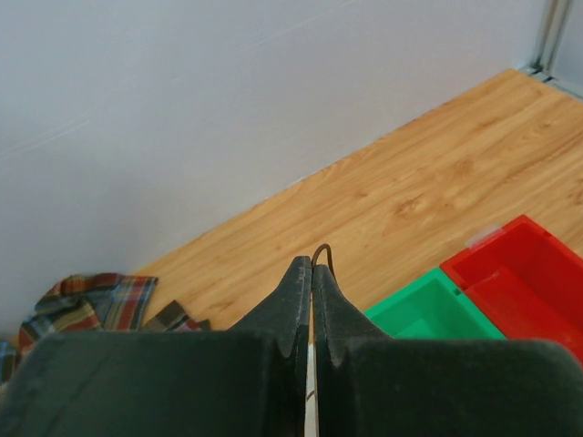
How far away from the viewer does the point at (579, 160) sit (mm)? ~543 mm
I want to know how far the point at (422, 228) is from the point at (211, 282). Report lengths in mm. ~301 mm
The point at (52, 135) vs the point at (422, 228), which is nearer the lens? the point at (52, 135)
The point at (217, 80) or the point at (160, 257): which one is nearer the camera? the point at (217, 80)
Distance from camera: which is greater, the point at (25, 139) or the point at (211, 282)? the point at (211, 282)
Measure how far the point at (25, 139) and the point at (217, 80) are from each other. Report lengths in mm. ~213 mm
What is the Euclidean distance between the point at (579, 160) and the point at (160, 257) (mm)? ~634 mm
